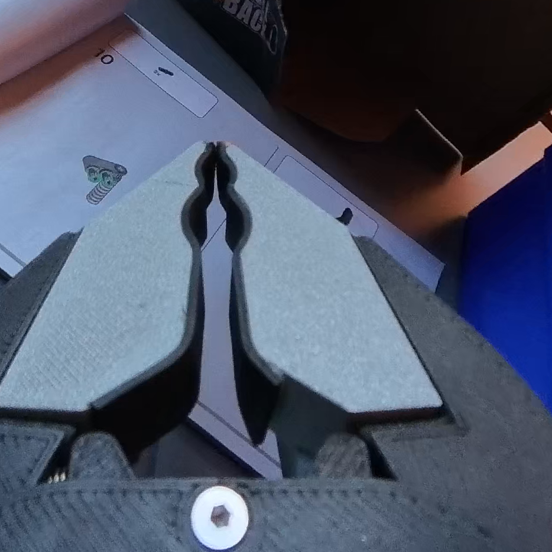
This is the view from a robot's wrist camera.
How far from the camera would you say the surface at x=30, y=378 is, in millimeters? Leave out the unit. 68
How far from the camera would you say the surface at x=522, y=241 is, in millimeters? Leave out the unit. 212
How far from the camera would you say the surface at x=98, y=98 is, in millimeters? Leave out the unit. 180
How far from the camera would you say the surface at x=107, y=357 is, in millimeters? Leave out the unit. 72
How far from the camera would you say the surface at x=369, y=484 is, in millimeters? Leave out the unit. 59
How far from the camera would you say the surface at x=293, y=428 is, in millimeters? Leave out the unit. 77
